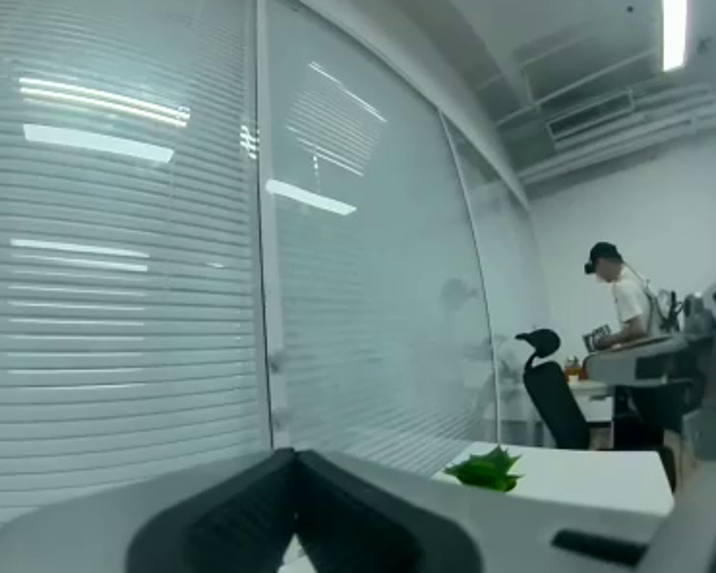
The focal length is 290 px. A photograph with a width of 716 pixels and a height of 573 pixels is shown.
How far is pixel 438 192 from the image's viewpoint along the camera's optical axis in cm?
113.6

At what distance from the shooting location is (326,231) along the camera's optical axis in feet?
2.06

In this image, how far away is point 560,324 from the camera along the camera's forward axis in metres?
2.71

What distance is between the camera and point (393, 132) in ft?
3.23

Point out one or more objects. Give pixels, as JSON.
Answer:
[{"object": "person", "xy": [618, 293]}]

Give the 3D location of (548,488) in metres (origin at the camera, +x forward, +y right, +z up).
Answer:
(0.529, 0.446, -0.435)

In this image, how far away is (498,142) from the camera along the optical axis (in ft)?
8.19

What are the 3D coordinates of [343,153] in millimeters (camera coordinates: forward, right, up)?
(739, -30, 349)

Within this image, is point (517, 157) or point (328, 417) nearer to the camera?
point (328, 417)

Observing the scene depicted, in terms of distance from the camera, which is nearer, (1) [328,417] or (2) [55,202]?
(2) [55,202]

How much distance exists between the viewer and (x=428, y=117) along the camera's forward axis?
51.46 inches

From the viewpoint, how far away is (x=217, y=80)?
1.652 ft

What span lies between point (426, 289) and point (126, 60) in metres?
0.92

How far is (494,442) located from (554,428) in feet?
1.02

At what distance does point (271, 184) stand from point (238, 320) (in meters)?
0.28

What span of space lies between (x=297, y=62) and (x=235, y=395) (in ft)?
2.79

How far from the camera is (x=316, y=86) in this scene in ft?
2.40

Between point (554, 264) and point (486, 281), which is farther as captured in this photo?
point (554, 264)
